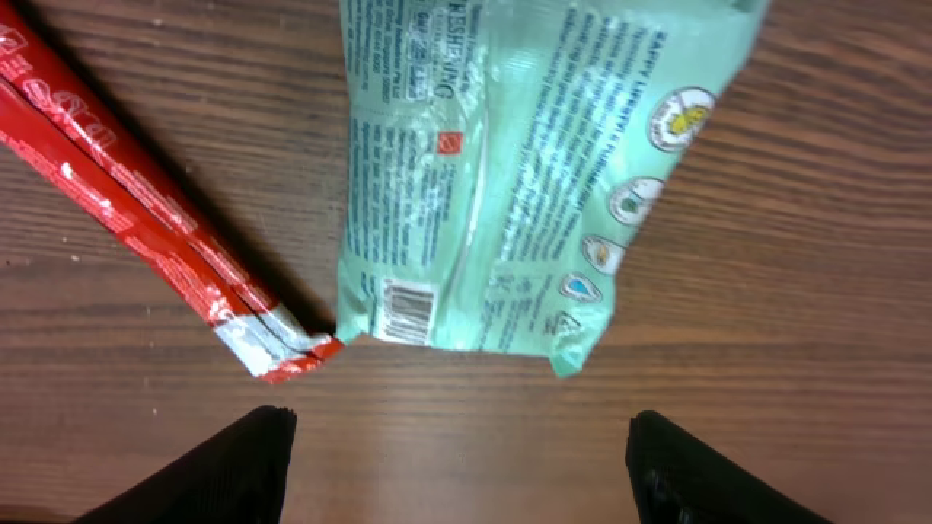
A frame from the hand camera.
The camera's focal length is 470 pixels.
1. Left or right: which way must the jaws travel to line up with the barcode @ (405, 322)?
left
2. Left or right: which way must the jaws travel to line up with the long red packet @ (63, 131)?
left
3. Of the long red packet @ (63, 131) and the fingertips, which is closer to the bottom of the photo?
the fingertips
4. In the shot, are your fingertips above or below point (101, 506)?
above
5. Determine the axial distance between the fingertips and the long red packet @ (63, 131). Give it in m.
0.04 meters
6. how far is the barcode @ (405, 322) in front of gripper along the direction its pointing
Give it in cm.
5 centimeters
